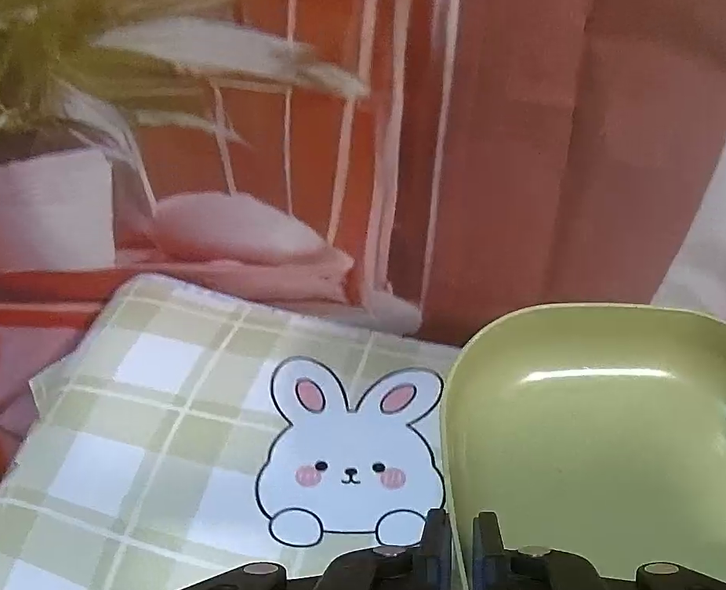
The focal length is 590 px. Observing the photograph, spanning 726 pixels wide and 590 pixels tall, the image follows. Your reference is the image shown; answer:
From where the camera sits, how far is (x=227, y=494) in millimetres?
203

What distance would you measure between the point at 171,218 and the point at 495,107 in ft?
0.511

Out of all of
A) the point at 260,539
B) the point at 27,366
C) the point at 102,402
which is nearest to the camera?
the point at 260,539

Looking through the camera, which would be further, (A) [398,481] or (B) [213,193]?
(B) [213,193]

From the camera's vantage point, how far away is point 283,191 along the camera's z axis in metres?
0.252

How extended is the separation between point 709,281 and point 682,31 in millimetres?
128

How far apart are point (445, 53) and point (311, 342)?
0.140m

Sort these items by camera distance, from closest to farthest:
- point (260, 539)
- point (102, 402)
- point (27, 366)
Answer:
point (260, 539) < point (102, 402) < point (27, 366)

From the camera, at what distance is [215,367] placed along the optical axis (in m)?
0.252

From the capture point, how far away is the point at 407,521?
19.7 cm

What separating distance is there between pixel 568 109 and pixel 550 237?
65 mm

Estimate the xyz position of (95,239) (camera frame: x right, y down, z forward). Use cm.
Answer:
(-13.9, -3.2, 28.3)

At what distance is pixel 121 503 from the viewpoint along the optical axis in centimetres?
19.8

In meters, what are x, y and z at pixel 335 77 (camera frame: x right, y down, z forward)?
(-0.012, -0.079, 0.204)

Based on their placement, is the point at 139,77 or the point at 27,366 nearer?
the point at 139,77

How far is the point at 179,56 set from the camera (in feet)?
0.651

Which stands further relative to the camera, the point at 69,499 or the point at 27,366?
the point at 27,366

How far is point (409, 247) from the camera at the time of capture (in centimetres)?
27.0

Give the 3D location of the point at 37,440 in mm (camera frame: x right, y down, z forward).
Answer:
(-142, 55, 218)

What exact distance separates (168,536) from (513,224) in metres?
0.186

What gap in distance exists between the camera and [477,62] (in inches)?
7.53

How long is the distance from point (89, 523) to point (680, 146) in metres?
0.263

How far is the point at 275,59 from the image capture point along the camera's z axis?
7.79 inches
